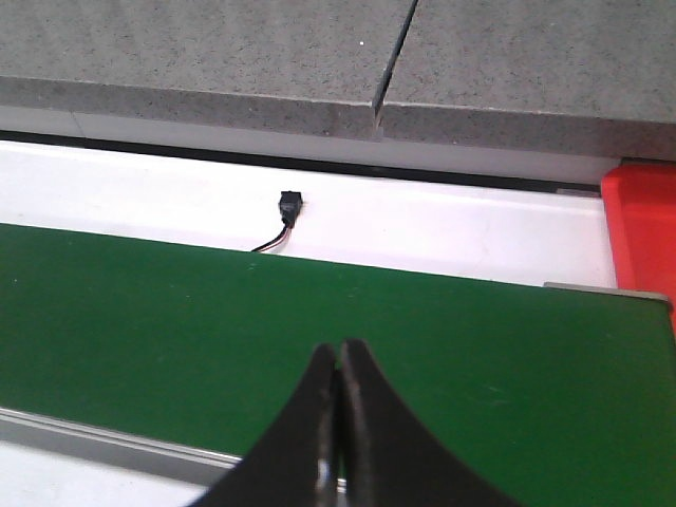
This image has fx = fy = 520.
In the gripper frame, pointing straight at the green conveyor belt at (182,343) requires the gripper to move down.
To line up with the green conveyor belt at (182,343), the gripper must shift left.
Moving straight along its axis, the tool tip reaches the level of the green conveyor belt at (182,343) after 20.2 cm.
